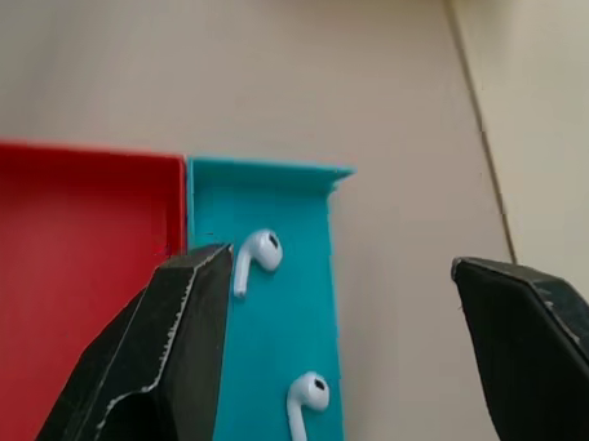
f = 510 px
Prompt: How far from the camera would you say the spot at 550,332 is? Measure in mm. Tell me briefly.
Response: The z-distance from the camera to the spot at 550,332 is 67 millimetres.

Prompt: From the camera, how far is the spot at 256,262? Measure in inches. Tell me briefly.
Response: The distance between the lens and the spot at 256,262 is 8.5 inches.

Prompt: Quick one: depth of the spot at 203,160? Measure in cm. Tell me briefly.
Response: The z-distance from the camera to the spot at 203,160 is 19.8 centimetres.

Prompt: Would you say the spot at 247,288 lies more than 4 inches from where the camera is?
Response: Yes

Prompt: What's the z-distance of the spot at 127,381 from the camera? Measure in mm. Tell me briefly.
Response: The camera sees the spot at 127,381 at a depth of 61 millimetres.

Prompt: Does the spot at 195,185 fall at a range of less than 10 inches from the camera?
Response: Yes

